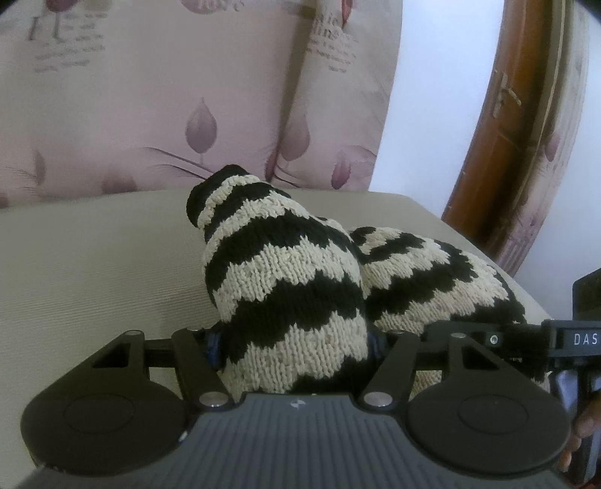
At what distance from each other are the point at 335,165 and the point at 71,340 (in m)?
0.544

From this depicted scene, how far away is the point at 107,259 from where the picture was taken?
0.257 metres

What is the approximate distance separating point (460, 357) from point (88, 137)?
0.476 metres

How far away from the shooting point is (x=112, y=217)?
33.1 cm

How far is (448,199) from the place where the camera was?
862 millimetres

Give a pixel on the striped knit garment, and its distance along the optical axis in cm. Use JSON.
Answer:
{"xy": [286, 286], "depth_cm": 9.8}

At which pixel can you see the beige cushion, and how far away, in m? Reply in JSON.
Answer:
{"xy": [94, 256], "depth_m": 0.255}

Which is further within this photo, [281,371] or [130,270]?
[130,270]

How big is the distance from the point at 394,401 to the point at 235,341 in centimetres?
5.8

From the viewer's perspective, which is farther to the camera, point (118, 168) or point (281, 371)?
point (118, 168)

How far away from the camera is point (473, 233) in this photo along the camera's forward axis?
1.103m

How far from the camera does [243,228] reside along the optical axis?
0.116 m

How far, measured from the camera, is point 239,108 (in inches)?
16.44

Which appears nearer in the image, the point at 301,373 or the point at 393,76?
the point at 301,373

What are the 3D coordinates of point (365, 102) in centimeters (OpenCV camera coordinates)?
(13.7, -29.2, 49.2)

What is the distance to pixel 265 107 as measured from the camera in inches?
17.07

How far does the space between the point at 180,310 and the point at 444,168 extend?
2.715 feet

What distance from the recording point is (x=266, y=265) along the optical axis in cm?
10.2

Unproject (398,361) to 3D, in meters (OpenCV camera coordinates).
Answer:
(0.032, 0.036, 0.079)
